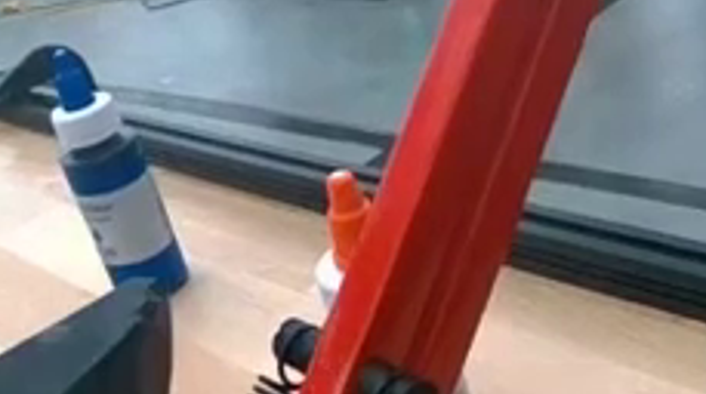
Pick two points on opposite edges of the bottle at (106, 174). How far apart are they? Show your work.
Actual size: about 3.3 cm
Endpoints: (73, 188), (144, 160)
Apparent size = sqrt((144 - 73)^2 + (188 - 160)^2) = 76 px
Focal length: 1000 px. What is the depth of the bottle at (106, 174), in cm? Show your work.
Depth = focal length * actual size / apparent size = 1000 * 3.3 / 76 = 43.4 cm
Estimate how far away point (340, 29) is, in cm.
333.9
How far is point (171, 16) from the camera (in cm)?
381.6
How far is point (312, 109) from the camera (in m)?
2.848
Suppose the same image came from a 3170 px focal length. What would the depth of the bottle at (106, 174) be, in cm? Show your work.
Depth = focal length * actual size / apparent size = 3170 * 3.3 / 76 = 137.6 cm
